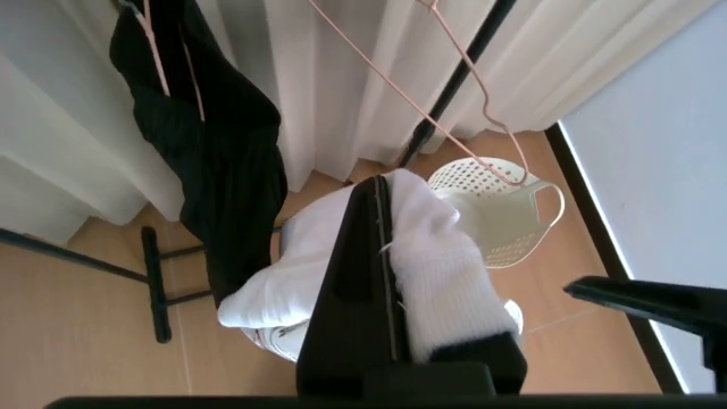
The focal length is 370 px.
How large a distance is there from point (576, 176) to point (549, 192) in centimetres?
13.3

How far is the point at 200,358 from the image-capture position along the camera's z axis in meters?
1.256

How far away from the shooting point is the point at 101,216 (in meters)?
1.261

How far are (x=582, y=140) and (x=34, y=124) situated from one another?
70.69 inches

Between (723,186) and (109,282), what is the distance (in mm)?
2006

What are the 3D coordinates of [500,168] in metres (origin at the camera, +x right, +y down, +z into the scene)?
(0.517, -0.136, 1.334)

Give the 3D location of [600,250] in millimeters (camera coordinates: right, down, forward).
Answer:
(1046, 189, 1580)

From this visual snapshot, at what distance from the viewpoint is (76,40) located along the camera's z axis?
0.620m

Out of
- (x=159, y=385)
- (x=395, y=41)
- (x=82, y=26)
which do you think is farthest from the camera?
(x=159, y=385)

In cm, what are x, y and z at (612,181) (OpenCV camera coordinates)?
(101.5, -10.0, 145.7)

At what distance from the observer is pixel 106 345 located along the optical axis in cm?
122.4

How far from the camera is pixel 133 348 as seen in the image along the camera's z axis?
123.3 centimetres

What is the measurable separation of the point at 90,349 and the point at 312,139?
1.000 metres

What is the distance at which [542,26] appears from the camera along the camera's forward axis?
931mm

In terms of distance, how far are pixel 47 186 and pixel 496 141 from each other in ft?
5.425

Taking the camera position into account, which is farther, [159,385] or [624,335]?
[624,335]

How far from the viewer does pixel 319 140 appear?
4.062 feet

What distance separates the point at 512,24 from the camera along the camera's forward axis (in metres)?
0.889

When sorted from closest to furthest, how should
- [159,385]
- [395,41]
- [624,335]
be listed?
[395,41]
[159,385]
[624,335]

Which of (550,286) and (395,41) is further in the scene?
(550,286)

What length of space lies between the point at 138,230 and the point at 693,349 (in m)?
2.050

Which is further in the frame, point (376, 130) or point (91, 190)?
point (376, 130)

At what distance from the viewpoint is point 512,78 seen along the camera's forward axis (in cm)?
115.8
